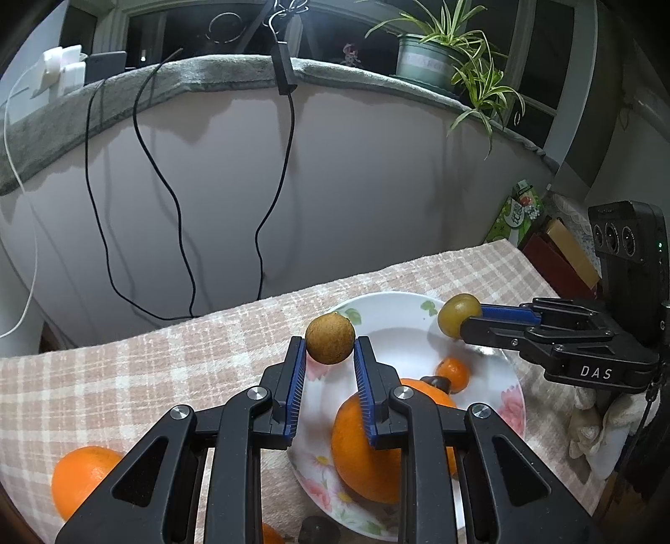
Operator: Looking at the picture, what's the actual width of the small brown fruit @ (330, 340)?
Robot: 2.4cm
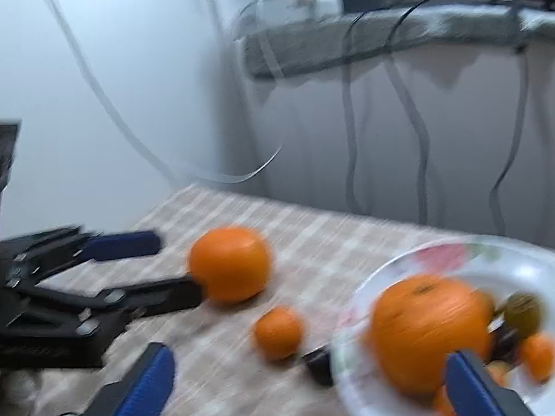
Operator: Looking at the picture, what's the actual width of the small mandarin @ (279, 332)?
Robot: 3.8cm
